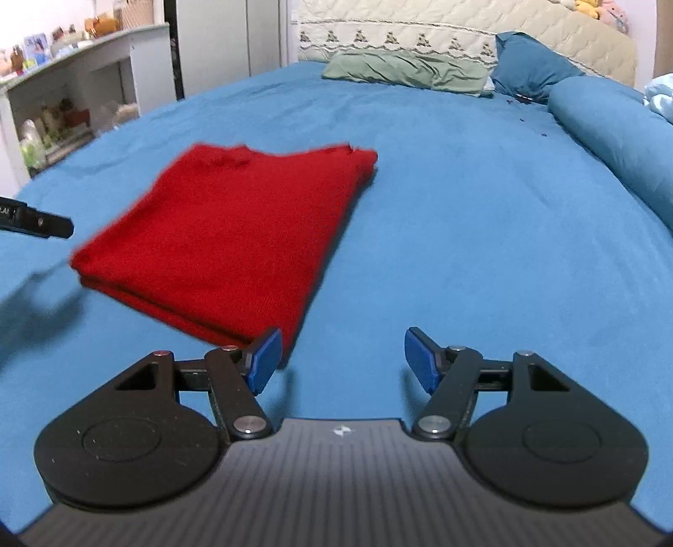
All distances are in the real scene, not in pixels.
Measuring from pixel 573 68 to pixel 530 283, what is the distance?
1.463 meters

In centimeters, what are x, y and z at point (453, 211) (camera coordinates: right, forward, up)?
(12.2, 32.3, 6.1)

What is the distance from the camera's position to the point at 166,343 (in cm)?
18.4

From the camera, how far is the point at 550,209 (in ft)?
1.122

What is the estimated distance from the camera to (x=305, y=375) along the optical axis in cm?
17.5

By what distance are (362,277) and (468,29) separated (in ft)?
4.781

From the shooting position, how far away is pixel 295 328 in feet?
0.641

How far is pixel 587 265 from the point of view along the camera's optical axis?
0.255 meters

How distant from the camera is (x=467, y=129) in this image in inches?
23.41

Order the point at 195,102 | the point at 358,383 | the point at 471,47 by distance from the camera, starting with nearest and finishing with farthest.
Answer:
the point at 358,383, the point at 195,102, the point at 471,47

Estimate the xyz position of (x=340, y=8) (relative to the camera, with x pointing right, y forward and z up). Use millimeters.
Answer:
(-4, 1123, 1236)

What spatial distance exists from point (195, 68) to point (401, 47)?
35.69 inches

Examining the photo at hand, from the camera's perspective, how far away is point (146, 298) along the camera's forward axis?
20.2cm

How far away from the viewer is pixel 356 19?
1.130m

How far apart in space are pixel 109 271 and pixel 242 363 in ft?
0.655

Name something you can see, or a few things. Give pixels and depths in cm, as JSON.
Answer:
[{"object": "blue bed sheet", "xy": [463, 236], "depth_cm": 28.7}]

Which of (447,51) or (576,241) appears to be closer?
(576,241)

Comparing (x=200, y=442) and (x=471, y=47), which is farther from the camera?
(x=471, y=47)
